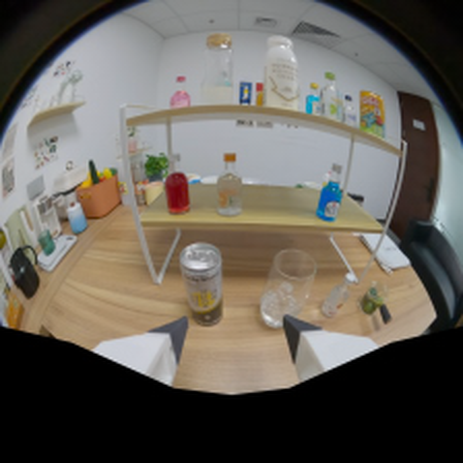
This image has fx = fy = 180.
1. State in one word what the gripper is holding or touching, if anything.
Nothing
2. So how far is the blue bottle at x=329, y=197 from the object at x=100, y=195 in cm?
75.8 centimetres
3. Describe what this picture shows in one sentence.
A two-jawed gripper faces a wooden table with a can, a clear glass and a two-tier shelf of colourful bottles in a white-walled room.
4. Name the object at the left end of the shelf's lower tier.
A bottle of red liquid
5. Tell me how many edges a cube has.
A cube has twelve edges.
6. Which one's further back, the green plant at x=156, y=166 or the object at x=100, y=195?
The green plant
